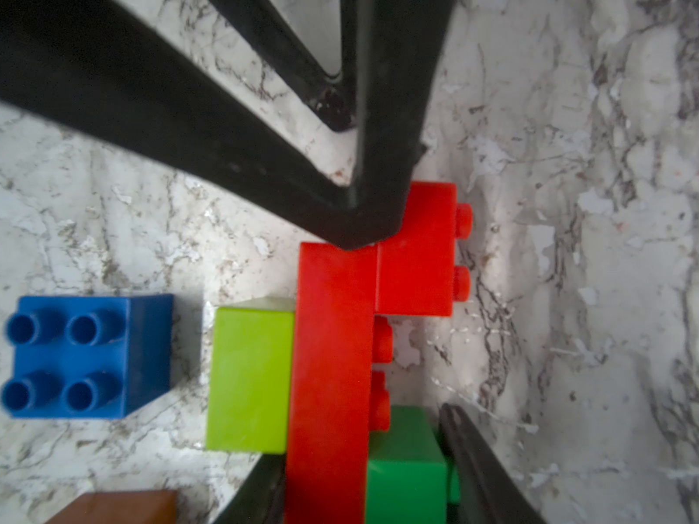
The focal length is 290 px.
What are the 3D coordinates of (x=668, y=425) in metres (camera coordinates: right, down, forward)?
(0.111, 0.053, 0.095)

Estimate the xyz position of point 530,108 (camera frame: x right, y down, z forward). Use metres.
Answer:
(0.066, -0.052, 0.103)

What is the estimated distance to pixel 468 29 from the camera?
0.105 m

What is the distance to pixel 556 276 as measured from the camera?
99mm

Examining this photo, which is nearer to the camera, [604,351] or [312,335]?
[312,335]

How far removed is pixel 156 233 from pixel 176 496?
0.269 ft

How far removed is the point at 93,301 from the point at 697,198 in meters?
0.200

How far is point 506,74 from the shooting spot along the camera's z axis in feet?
0.340

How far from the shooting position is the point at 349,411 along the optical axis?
70mm

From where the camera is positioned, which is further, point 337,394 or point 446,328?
point 446,328

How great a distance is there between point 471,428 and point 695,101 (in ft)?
0.454

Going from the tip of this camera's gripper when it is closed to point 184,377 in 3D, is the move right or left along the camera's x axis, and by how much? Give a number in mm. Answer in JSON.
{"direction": "left", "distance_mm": 62}

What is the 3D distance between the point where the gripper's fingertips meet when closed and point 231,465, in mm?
48

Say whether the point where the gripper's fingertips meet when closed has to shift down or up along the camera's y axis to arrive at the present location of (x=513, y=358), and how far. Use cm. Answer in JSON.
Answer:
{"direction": "up", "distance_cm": 1.9}

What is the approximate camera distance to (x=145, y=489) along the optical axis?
4.02 inches

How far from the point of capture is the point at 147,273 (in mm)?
105

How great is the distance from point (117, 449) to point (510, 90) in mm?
179

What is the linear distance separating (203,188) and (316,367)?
0.239 feet

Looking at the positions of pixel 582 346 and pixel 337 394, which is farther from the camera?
pixel 582 346

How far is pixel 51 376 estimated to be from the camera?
0.281 ft

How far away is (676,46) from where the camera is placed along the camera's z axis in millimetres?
101

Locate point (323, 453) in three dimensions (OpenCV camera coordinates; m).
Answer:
(-0.006, 0.042, 0.070)

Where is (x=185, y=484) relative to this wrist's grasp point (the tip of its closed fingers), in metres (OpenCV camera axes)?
(-0.061, 0.019, 0.006)

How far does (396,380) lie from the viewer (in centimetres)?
10.0
